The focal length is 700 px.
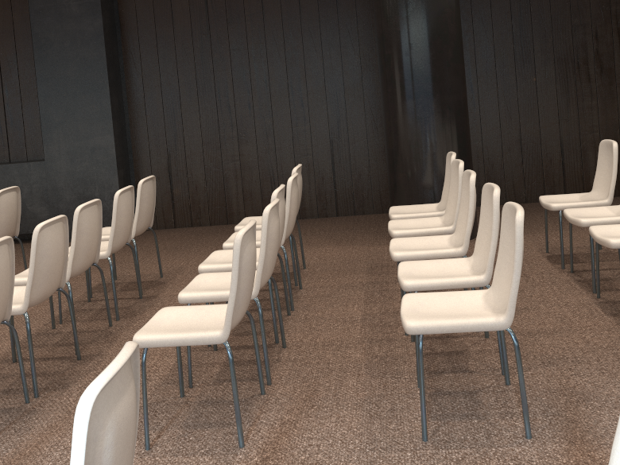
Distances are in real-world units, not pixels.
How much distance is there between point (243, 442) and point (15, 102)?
6494 millimetres

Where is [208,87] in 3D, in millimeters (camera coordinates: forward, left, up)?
(7959, 1183, 1676)

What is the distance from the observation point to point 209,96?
26.2 ft

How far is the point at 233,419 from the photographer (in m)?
3.37

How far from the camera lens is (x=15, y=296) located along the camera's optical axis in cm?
406

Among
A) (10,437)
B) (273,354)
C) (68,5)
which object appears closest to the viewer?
(10,437)

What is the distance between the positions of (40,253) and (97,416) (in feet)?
8.05

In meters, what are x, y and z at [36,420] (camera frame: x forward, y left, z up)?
(3.55, 1.33, -0.89)

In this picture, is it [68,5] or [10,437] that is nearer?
[10,437]

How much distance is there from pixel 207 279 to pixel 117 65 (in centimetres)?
480

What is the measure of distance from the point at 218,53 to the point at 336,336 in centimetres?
462

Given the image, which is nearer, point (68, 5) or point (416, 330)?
point (416, 330)

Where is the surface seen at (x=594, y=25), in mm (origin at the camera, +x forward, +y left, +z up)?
(7467, -3148, 2264)

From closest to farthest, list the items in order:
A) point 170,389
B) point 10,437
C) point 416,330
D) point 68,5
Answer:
point 416,330 → point 10,437 → point 170,389 → point 68,5

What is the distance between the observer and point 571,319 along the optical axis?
4.24 meters

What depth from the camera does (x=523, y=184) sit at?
7890 millimetres

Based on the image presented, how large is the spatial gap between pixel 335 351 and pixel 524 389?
134 centimetres

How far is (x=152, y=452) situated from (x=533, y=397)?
1.70 m

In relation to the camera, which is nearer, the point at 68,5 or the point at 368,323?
the point at 368,323

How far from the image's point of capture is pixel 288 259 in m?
6.31

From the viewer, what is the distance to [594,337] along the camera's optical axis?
3.94 metres

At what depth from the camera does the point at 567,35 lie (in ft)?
24.7

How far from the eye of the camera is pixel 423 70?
19.7 ft
